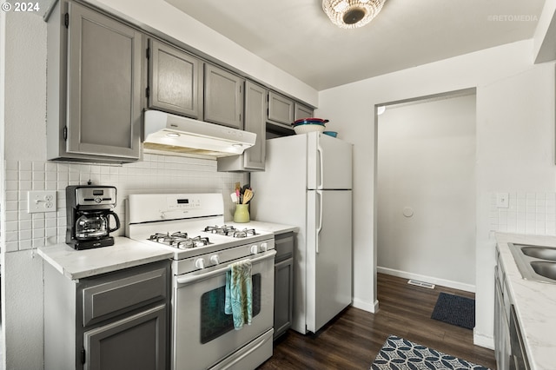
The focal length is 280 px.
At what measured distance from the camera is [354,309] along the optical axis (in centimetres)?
284

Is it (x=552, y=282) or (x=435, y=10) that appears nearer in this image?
(x=552, y=282)

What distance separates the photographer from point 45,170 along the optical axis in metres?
1.54

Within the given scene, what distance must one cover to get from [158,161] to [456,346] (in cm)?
275

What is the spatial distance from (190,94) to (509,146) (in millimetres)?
2413

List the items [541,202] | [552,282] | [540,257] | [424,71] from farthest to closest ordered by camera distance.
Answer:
1. [424,71]
2. [541,202]
3. [540,257]
4. [552,282]

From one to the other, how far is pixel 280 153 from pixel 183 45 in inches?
44.8

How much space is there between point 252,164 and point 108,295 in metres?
1.49

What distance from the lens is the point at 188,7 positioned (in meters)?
1.77

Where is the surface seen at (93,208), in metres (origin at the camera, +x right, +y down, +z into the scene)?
(-1.04, 0.13, 1.55)

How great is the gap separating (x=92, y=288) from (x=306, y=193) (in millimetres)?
1611

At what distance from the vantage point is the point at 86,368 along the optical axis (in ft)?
3.79

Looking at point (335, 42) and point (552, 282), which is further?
point (335, 42)

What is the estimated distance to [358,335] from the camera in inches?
92.0

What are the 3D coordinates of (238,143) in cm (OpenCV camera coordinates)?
(-30, -31, 208)

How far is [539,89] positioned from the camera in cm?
201

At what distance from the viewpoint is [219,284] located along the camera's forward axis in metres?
1.65

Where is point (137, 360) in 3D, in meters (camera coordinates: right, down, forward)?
(-0.67, 0.83, 1.31)

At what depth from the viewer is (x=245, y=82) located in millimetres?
2359

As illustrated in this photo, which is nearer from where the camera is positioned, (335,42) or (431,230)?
(335,42)

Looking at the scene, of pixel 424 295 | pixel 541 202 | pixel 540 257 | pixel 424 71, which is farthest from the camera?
pixel 424 295

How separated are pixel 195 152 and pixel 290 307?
152 centimetres

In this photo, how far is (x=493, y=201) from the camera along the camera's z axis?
85.3 inches
